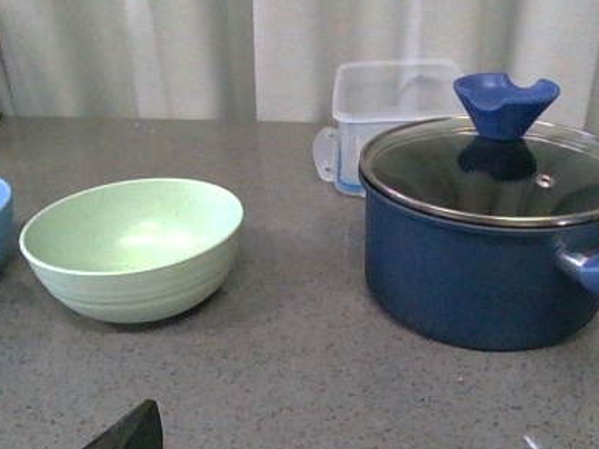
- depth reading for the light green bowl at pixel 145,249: 44.3 centimetres
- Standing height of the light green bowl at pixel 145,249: 5.7 centimetres
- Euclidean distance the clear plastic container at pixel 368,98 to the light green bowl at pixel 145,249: 37.0 centimetres
